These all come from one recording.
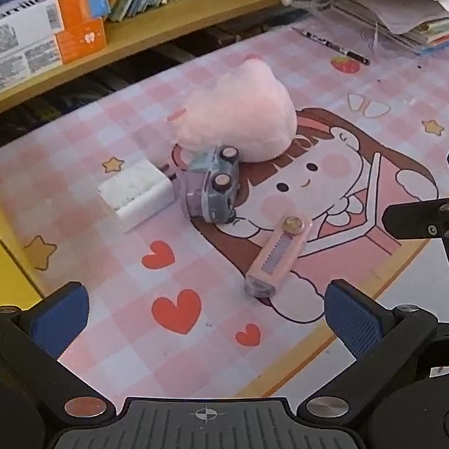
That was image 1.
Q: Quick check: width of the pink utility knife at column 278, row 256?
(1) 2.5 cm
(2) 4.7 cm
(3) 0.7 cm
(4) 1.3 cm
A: (1) 2.5 cm
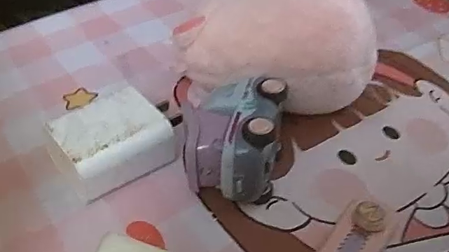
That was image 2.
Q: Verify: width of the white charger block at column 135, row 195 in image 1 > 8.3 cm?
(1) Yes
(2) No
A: (2) No
